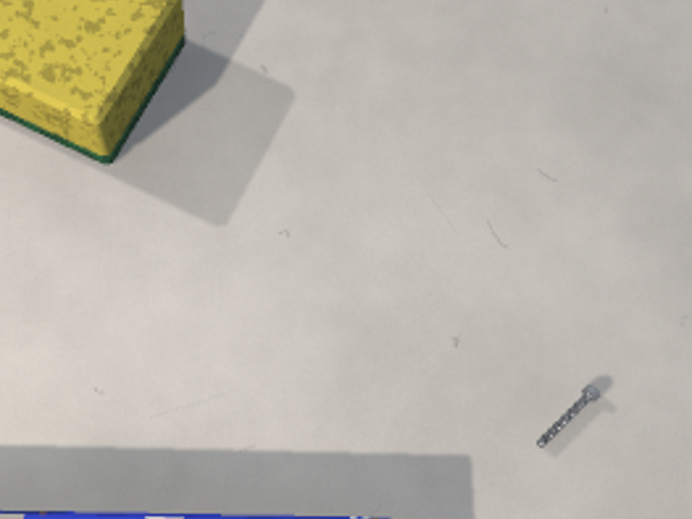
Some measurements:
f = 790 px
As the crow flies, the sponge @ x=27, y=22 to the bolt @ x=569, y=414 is 221 mm.
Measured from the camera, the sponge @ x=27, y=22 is 257 mm away.
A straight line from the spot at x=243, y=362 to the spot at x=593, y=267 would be 130 mm long.
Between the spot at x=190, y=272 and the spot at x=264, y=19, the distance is 105 mm.
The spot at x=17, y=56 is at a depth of 252 mm.
